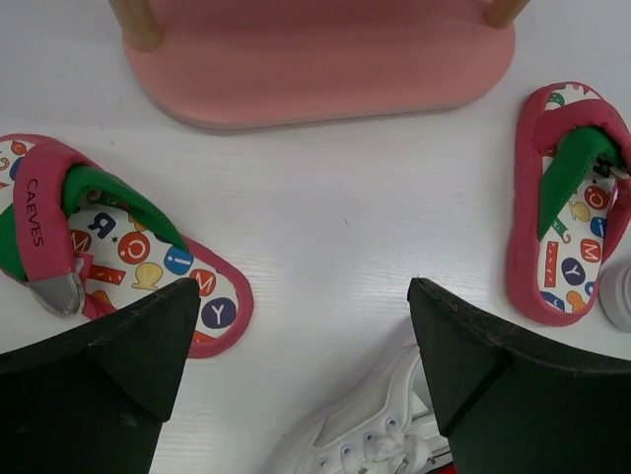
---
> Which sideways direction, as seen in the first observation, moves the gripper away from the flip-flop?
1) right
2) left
1
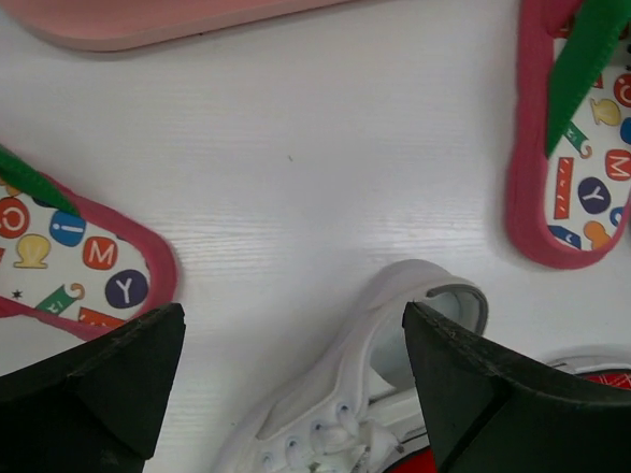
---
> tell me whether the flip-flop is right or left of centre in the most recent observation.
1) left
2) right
1
